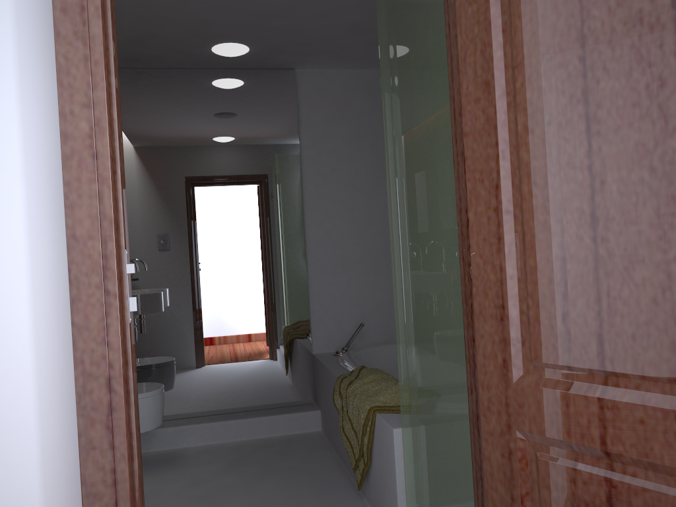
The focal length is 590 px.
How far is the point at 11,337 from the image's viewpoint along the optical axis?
1.05 meters

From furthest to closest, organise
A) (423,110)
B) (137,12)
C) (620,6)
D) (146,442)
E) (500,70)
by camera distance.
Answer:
(146,442) → (137,12) → (423,110) → (500,70) → (620,6)

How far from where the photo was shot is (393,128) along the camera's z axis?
2.10 metres

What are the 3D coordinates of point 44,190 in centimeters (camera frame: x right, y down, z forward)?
(-54, -12, 107)

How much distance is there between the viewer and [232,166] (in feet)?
12.2

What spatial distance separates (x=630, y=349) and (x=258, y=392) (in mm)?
3063

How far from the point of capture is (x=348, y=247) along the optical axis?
3901 millimetres

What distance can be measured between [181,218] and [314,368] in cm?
127

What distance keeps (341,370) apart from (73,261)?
2340mm

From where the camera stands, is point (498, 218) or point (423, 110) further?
point (423, 110)

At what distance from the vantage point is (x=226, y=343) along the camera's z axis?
3.71 m

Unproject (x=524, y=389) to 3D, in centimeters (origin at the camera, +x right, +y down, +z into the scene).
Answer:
(35, 25, 109)

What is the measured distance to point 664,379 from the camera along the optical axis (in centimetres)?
90

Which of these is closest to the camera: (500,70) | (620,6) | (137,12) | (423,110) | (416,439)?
(620,6)

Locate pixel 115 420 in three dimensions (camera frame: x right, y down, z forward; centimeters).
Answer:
(-40, 30, 104)

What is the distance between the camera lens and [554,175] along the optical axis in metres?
1.03

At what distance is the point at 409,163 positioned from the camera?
195cm

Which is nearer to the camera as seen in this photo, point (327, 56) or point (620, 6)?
point (620, 6)

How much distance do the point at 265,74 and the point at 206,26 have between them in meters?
0.76

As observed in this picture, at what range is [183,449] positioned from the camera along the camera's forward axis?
3.46 meters

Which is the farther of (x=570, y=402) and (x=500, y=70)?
(x=500, y=70)

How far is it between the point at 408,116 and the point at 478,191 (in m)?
0.84

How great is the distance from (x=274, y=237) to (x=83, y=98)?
2.75 m
